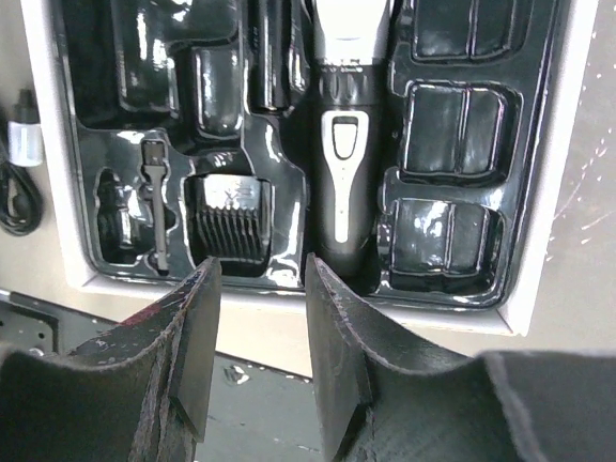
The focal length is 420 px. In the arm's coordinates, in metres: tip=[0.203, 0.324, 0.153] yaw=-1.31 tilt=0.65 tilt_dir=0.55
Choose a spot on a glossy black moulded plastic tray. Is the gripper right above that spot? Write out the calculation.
Glossy black moulded plastic tray: at (184, 45)
Going straight down, the gripper lands at: (299, 204)
Gap right in the image ~ -0.076 m
Gap up in the image ~ 0.089 m
Image right, in the arm's axes = (cos(yaw), sin(yaw)) = (cos(-1.31), sin(-1.31)) = (0.258, -0.966)
Image up, in the arm's axes = (-sin(yaw), cos(yaw)) = (0.966, 0.258)
Move = gap right * image right + gap up * image up = -0.076 * (0.258, -0.966) + 0.089 * (0.966, 0.258) = (0.066, 0.096) m
New position = tip + move = (0.203, 0.324) + (0.066, 0.096) = (0.269, 0.420) m
Length of the move = sqrt(0.066**2 + 0.096**2) = 0.116 m
Lined up (within 0.02 m)? 0.116 >= 0.02, so no
